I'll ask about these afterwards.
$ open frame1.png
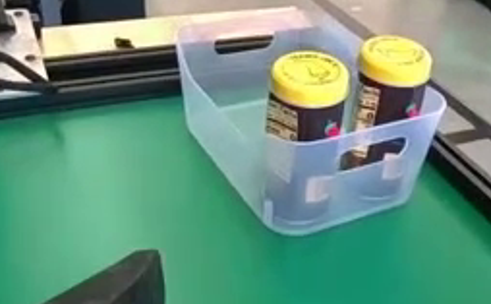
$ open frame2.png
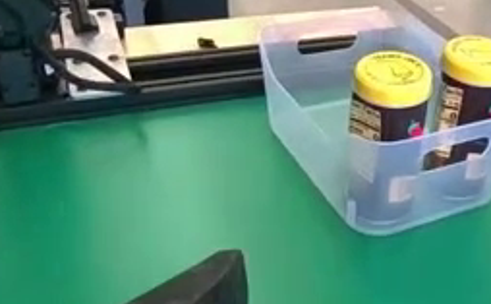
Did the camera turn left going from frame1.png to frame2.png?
Yes.
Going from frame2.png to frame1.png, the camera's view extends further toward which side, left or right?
Right.
